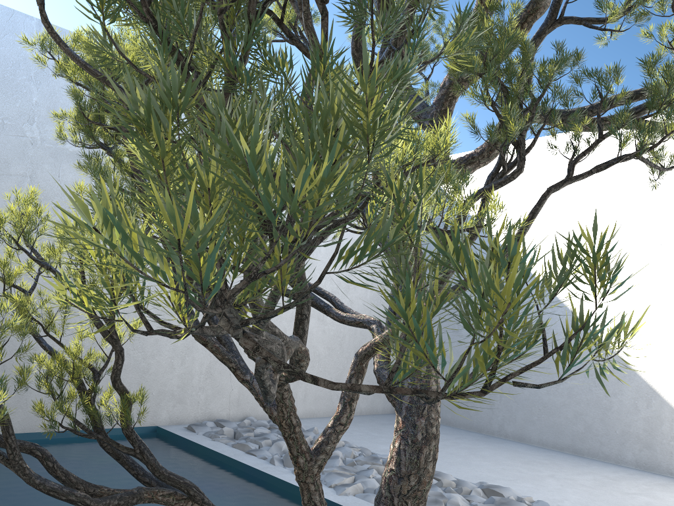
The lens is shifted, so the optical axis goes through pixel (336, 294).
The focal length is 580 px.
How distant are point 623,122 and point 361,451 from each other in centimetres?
320

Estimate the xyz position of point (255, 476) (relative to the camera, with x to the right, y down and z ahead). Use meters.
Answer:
(-0.48, 1.08, 3.47)

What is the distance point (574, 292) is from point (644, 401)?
1.03m

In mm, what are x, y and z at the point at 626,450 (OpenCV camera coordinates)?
(2231, 1200, 4491)

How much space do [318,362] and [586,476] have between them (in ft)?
8.28

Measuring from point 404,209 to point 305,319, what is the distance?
36.6 inches

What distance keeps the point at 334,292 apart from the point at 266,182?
5.45 metres

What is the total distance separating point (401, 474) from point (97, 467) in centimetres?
221

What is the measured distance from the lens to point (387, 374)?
2.03 meters

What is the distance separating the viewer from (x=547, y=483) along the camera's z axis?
12.2 feet

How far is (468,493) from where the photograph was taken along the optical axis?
3.29 m

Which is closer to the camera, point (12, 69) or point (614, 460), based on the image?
point (12, 69)

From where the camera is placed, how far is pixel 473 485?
3471 mm

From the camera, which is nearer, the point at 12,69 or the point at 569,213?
the point at 12,69

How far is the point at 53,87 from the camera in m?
3.95

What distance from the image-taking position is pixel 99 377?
5.34ft

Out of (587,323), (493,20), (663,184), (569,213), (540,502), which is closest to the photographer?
(587,323)

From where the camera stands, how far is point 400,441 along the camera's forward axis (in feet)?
6.36

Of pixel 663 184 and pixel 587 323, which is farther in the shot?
pixel 663 184

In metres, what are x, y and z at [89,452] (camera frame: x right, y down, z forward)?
(-1.57, 1.00, 3.71)

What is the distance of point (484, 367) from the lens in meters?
0.25

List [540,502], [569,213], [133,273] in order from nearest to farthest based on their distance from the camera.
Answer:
[133,273] < [540,502] < [569,213]

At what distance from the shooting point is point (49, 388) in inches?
60.6
